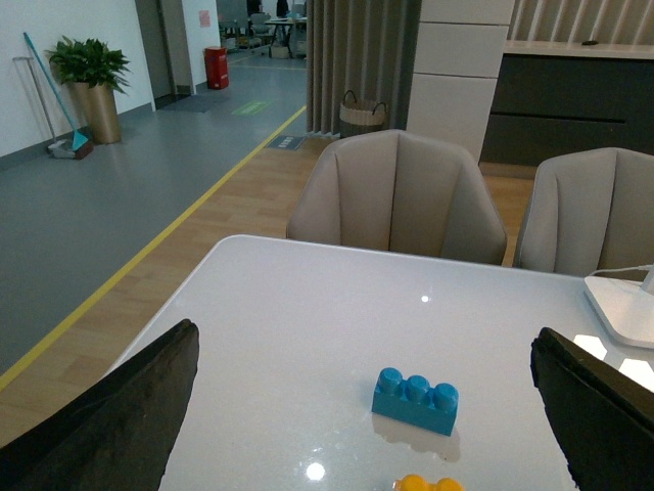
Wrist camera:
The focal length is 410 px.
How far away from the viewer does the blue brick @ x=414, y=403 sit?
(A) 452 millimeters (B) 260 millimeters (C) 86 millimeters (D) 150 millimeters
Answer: A
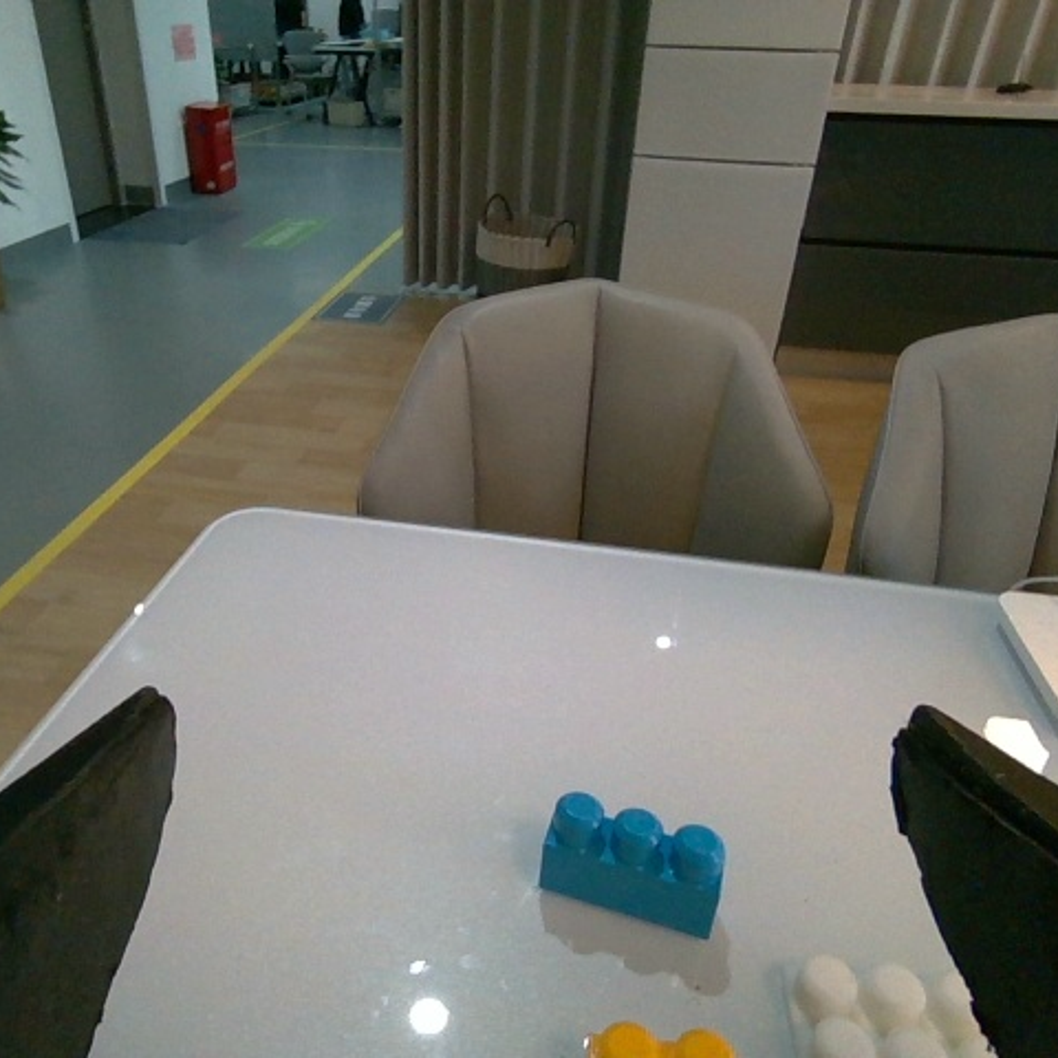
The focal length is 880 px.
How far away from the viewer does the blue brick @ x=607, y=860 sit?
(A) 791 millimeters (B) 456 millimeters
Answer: B
